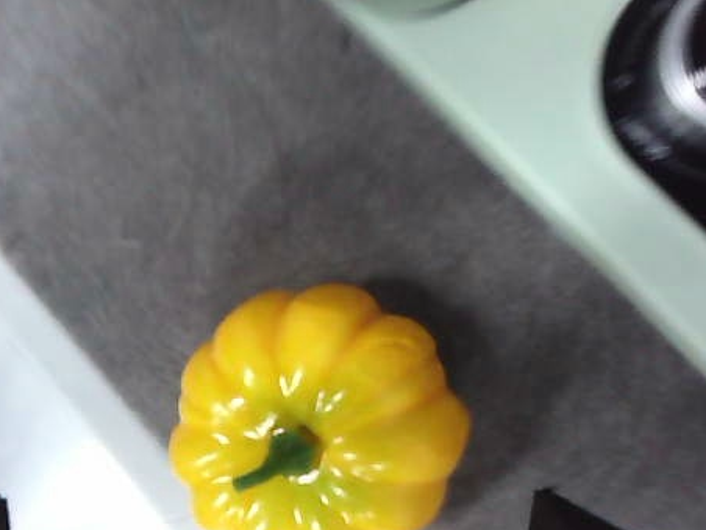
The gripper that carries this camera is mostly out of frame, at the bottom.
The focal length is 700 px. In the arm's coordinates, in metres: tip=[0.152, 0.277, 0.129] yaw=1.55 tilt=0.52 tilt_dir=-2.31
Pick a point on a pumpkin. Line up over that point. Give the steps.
Pumpkin: pixel (317, 426)
Going straight down, the gripper lands at: (361, 457)
Gap right in the image ≈ -0.012 m
Gap up in the image ≈ 0.008 m
Image right, in the arm's axes = (cos(yaw), sin(yaw)) = (cos(1.55), sin(1.55)) = (0.021, 1.000)
Image up, in the arm's axes = (-sin(yaw), cos(yaw)) = (-1.000, 0.021)
Move = gap right × image right + gap up × image up = -0.012 × (0.021, 1.000) + 0.008 × (-1.000, 0.021) = (-0.008, -0.012) m
Target = tip + move = (0.152, 0.277) + (-0.008, -0.012) = (0.144, 0.265) m
Length of the move = √((-0.008)² + (-0.012)²) = 0.014 m
Lined up already (within 0.02 m)? 0.014 < 0.02, so yes
